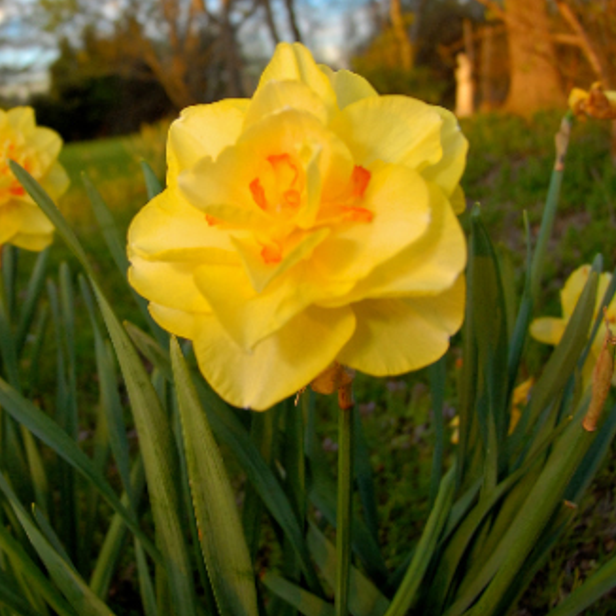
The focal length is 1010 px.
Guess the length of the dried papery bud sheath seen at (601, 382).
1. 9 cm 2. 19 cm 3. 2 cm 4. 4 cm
4
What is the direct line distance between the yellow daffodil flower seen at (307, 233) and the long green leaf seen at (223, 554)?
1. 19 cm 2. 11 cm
1
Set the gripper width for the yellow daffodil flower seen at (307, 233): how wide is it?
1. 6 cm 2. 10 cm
2
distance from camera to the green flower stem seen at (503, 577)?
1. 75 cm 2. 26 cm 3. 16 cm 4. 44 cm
4
